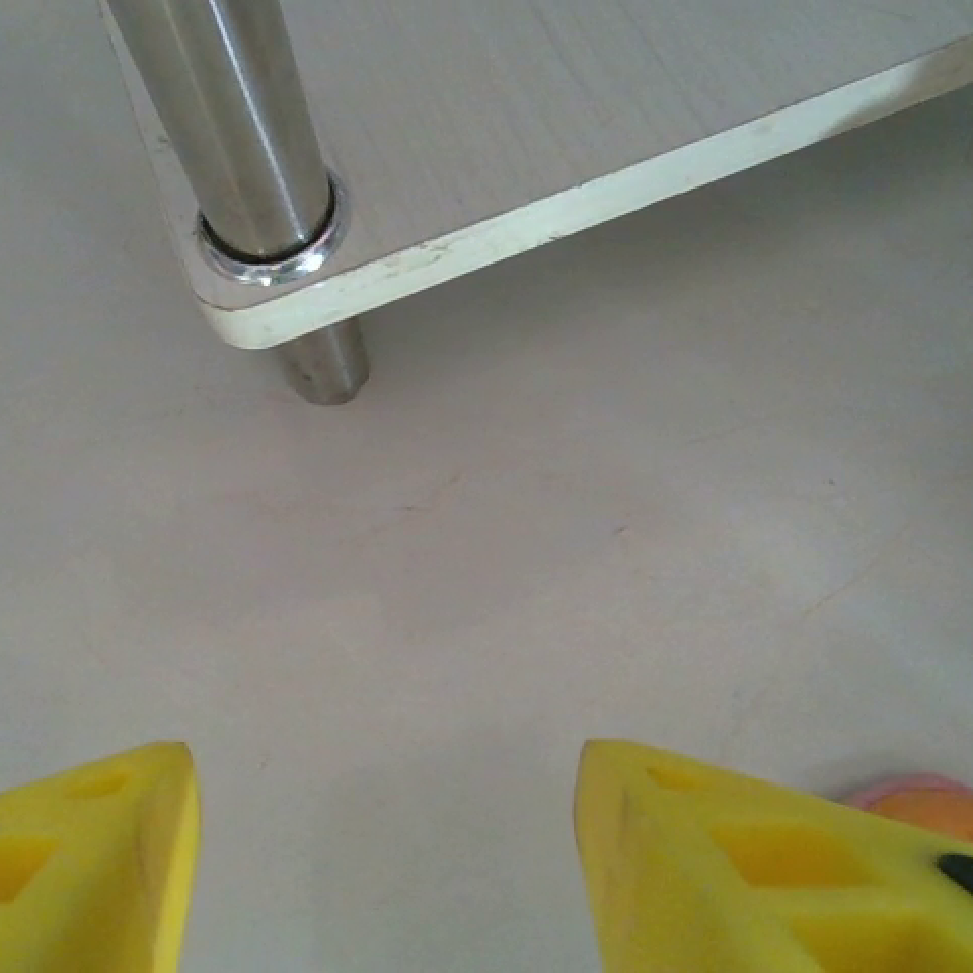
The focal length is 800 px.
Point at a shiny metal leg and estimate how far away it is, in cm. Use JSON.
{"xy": [323, 363], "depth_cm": 19.8}
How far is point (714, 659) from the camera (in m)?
0.182
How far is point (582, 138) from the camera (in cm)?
15.6
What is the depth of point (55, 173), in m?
0.255
